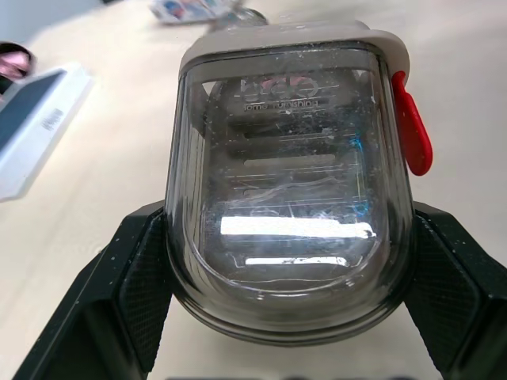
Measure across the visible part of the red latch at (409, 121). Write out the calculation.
Real size ≈ 3.2 cm
Edges: (395, 72), (424, 174)
Apparent size = √((424 − 395)² + (174 − 72)²) = 106 px
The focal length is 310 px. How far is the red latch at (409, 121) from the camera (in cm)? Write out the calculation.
Depth = focal length × real size ÷ apparent size = 310 × 3.2 ÷ 106 = 9.4 cm
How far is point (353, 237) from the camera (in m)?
0.073
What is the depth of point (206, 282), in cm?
7.2
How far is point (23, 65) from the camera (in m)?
0.380
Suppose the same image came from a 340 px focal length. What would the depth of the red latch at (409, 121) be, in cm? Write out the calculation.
Depth = focal length × real size ÷ apparent size = 340 × 3.2 ÷ 106 = 10.3 cm
